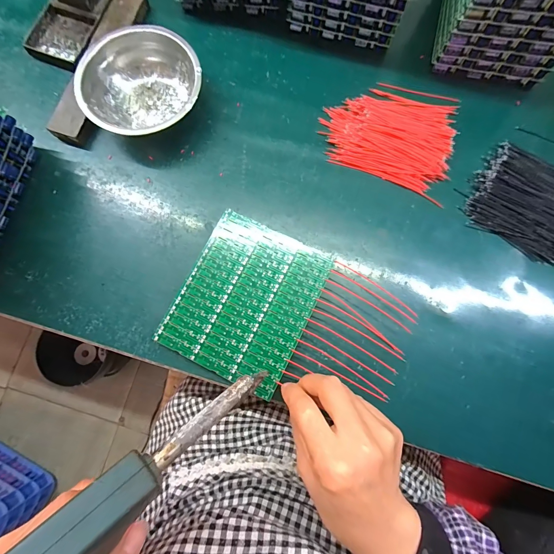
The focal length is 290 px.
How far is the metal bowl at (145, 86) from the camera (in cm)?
32.7
